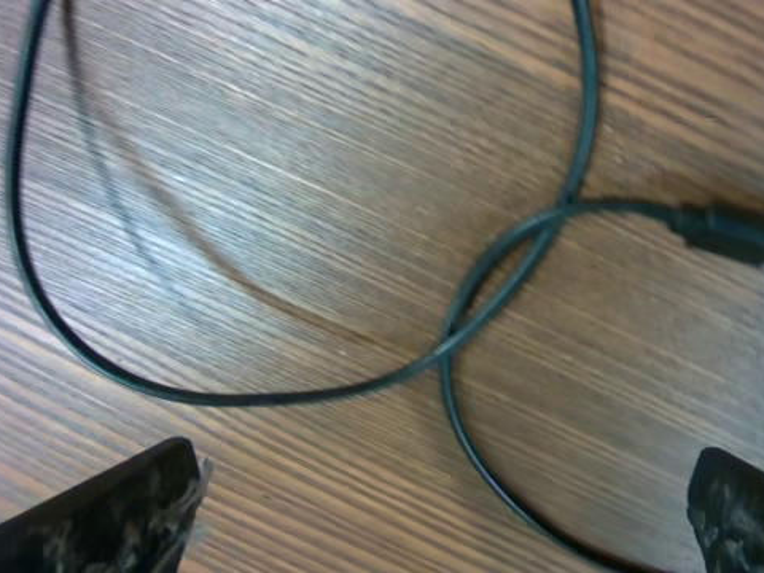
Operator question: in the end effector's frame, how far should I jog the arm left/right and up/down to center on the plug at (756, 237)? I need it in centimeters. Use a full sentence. Aligning the claw with the plug at (756, 237) in the end effector's frame takes 6.9cm right and 3.2cm up.
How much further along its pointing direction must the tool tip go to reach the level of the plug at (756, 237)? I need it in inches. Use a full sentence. Depth-wise, along the approach, the plug at (756, 237) lies in front of the fingers by 1.5in.
